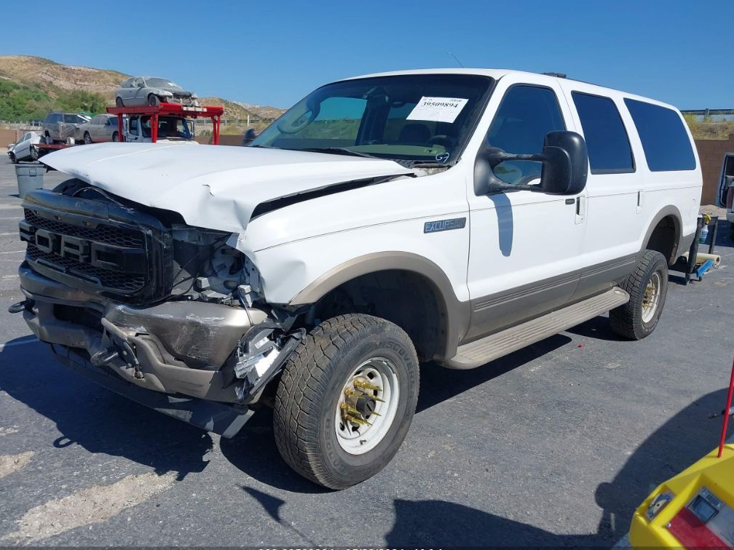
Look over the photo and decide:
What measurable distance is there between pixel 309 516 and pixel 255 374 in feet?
2.56

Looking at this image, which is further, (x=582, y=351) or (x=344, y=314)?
(x=582, y=351)

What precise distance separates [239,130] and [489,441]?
43484 mm

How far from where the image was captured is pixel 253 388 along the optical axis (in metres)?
2.78

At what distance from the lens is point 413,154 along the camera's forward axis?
3.79 metres

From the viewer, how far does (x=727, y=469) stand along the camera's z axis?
209 centimetres

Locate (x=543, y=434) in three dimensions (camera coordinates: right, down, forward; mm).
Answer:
(1105, 1001, 4009)

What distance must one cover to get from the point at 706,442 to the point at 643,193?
2.19 metres

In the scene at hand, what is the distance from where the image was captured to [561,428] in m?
4.11

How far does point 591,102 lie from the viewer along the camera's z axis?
4918 millimetres

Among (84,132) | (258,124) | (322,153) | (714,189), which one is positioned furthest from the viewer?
(258,124)

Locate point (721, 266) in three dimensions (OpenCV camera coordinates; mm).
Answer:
(5937, -140, 10720)

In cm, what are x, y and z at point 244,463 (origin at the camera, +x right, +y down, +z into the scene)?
(-67, 103, 347)

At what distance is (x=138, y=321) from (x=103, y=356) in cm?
26

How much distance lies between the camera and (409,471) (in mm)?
3475

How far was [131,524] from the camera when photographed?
9.44ft

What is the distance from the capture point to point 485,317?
13.0 feet

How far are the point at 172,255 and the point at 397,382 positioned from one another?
135 cm

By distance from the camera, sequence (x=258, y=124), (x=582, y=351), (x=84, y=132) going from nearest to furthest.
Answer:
(x=582, y=351), (x=84, y=132), (x=258, y=124)

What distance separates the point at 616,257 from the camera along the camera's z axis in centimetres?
520

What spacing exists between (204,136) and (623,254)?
136 ft

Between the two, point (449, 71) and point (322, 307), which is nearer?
point (322, 307)

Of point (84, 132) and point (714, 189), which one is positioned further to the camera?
point (84, 132)
